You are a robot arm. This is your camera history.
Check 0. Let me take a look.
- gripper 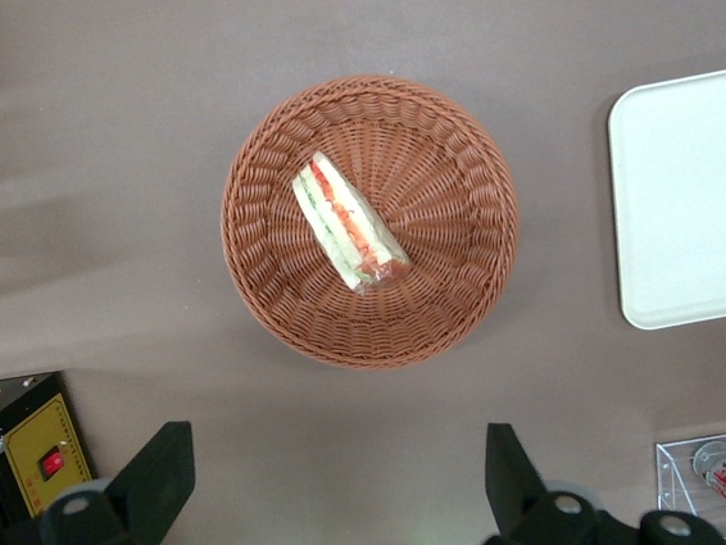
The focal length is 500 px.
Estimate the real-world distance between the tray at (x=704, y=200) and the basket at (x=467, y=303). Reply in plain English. The real-world distance between the tray at (x=704, y=200) and the basket at (x=467, y=303) is approximately 11.1 inches.
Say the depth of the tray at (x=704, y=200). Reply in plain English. The tray at (x=704, y=200) lies at roughly 20.5 inches from the camera.
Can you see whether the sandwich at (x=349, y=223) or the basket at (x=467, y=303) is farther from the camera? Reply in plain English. Of the sandwich at (x=349, y=223) and the basket at (x=467, y=303), the one sitting further away is the basket.
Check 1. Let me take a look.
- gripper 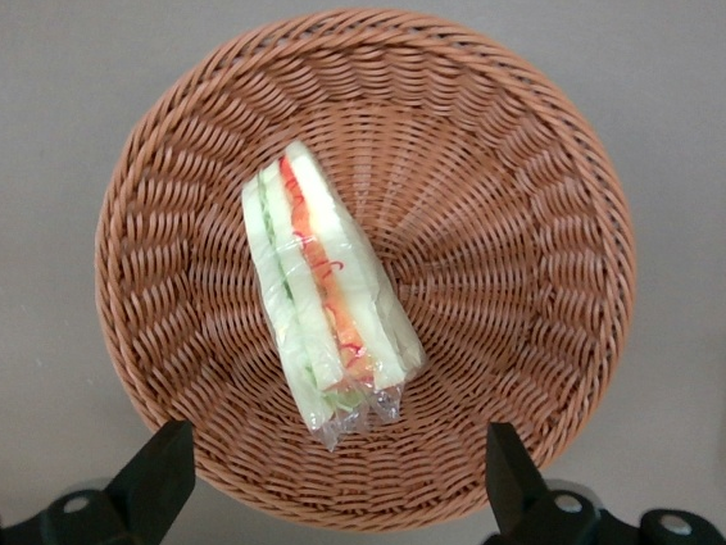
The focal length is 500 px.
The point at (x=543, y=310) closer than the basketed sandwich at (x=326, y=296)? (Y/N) N.
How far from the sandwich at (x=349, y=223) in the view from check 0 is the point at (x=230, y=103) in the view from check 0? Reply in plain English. The segment joining the point at (x=230, y=103) in the view from check 0 and the sandwich at (x=349, y=223) in the view from check 0 has a length of 7.7 inches.
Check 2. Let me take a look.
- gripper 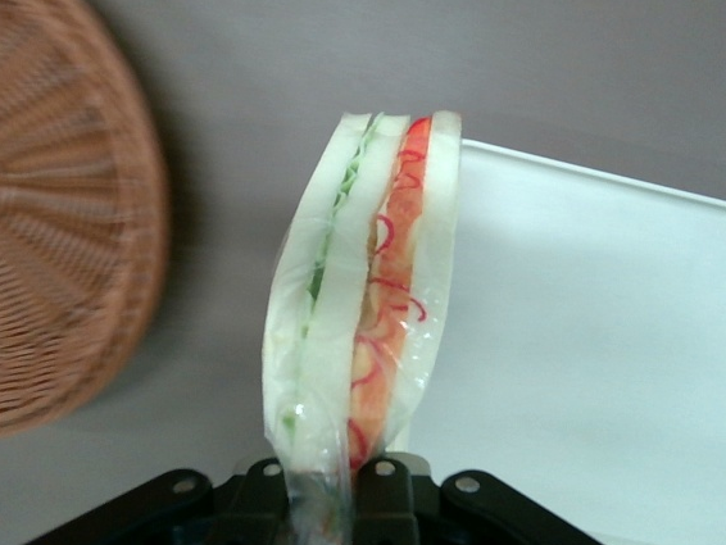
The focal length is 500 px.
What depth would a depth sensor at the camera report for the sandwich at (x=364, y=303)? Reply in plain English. Measured from the camera, the sandwich at (x=364, y=303) is 5.2 inches away.
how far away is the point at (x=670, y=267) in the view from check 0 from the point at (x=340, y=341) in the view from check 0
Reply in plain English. Between the point at (x=340, y=341) in the view from check 0 and the point at (x=670, y=267) in the view from check 0, the distance is 14.8 inches.
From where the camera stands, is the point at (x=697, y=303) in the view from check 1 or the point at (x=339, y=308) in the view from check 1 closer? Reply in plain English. Weighing the point at (x=697, y=303) in the view from check 1 against the point at (x=339, y=308) in the view from check 1 for camera distance, the nearer is the point at (x=339, y=308) in the view from check 1.
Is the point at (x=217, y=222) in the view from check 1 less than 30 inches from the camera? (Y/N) Y.
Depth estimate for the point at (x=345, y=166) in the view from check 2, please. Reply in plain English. The camera is separated from the point at (x=345, y=166) in the view from check 2 by 6.3 inches.
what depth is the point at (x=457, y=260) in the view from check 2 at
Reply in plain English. The camera is separated from the point at (x=457, y=260) in the view from check 2 by 12.1 inches.
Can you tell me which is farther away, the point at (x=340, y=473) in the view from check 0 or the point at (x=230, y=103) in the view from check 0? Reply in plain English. Out of the point at (x=340, y=473) in the view from check 0 and the point at (x=230, y=103) in the view from check 0, the one further from the camera is the point at (x=340, y=473) in the view from check 0.
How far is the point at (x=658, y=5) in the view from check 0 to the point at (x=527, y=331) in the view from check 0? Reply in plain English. The direct distance between the point at (x=658, y=5) in the view from check 0 and the point at (x=527, y=331) in the view from check 0 works out to 14.1 inches.
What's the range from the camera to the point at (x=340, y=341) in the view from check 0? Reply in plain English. Relative to the camera, the point at (x=340, y=341) in the view from check 0 sits at a depth of 21.3 inches.
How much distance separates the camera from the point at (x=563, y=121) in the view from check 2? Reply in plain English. The distance between the lens and the point at (x=563, y=121) in the view from check 2 is 11.1 inches.
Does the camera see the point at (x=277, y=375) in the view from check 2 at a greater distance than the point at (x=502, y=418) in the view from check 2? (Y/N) N.
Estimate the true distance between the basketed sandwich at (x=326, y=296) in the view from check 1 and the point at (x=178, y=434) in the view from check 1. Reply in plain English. A straight line from the basketed sandwich at (x=326, y=296) in the view from check 1 to the point at (x=178, y=434) in the view from check 1 would be 3.8 inches long.
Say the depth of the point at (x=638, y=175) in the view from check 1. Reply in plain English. Relative to the camera, the point at (x=638, y=175) in the view from check 1 sits at a depth of 11.9 inches.
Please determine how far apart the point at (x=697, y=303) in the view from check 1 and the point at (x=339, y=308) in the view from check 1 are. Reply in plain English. Between the point at (x=697, y=303) in the view from check 1 and the point at (x=339, y=308) in the view from check 1, the distance is 9.9 inches.
